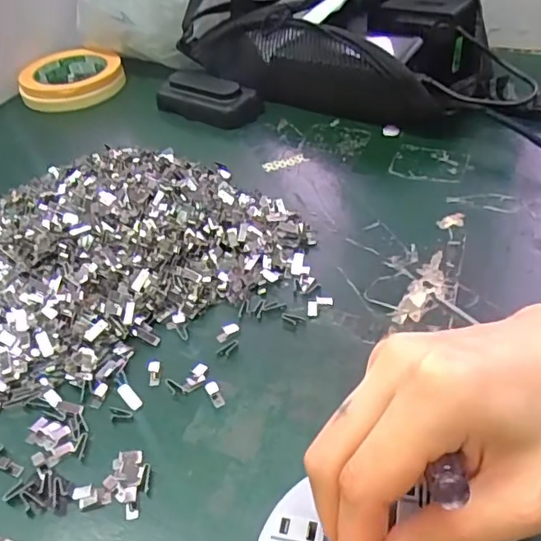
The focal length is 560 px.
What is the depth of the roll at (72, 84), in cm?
63.2
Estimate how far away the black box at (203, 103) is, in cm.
53.5
